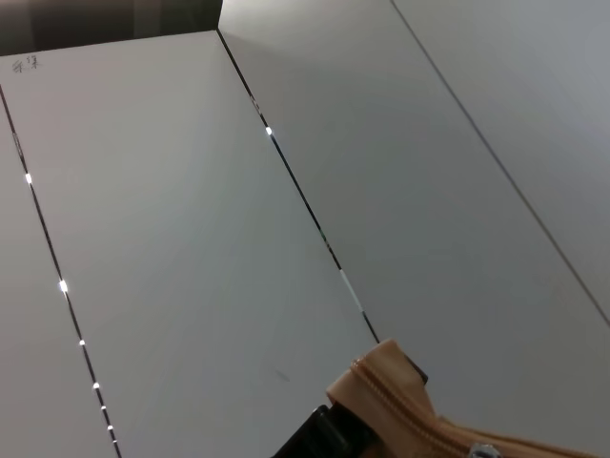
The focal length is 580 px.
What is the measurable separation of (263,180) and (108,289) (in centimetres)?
29.8

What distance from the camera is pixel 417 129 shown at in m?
0.677

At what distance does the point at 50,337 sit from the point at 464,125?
0.596 metres

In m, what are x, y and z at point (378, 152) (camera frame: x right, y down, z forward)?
(0.088, -0.102, 0.751)

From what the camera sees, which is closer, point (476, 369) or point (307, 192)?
point (476, 369)

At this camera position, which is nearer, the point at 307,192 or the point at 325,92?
the point at 325,92

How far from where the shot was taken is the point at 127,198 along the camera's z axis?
892 millimetres

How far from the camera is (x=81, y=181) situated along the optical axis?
888mm

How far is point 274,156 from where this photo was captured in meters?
0.982

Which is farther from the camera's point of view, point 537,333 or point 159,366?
point 159,366

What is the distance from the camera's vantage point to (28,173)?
2.874 feet

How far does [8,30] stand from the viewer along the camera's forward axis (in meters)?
2.288

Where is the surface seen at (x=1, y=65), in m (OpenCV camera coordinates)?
(-0.503, -0.268, 0.945)

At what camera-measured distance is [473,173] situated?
62.2 centimetres

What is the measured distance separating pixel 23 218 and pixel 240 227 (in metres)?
0.313

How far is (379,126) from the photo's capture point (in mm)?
735

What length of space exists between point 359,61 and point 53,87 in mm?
526

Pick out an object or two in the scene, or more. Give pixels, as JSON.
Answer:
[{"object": "tan zipper", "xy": [400, 405]}]
